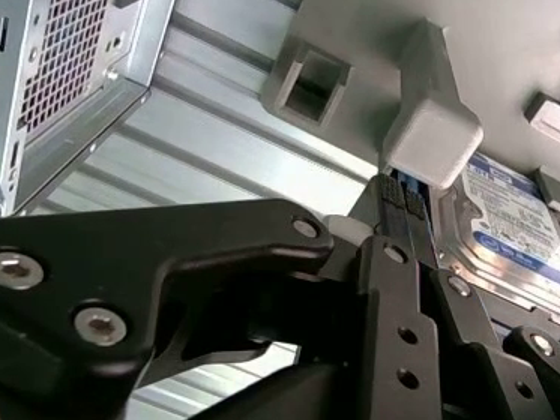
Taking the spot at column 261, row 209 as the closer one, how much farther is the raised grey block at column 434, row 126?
3.7 in farther.
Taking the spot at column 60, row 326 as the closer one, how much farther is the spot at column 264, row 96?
11.6 in farther.
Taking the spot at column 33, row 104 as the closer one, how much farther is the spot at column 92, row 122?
2.1 in farther.
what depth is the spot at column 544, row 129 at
Looks like 13.0 in.
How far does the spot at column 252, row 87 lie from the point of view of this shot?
Estimated at 14.5 in.
